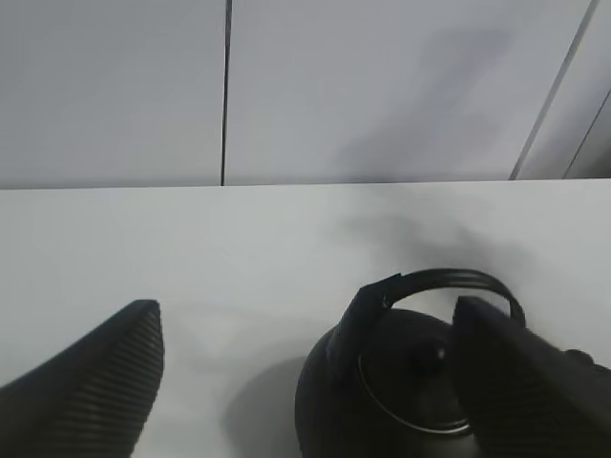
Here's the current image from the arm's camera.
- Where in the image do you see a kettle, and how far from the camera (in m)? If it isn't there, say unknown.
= (382, 402), 0.240 meters
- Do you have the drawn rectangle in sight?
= nope
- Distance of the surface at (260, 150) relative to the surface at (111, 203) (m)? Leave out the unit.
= 0.174
